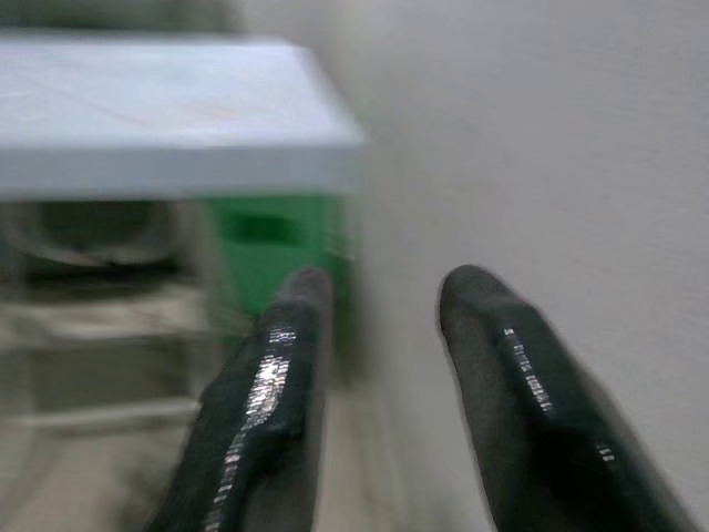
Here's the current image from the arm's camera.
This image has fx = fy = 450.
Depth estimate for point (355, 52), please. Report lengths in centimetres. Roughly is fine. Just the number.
72
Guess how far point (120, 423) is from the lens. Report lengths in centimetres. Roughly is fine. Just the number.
95
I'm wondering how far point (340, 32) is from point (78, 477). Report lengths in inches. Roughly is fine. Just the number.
37
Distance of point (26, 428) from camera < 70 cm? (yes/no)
no
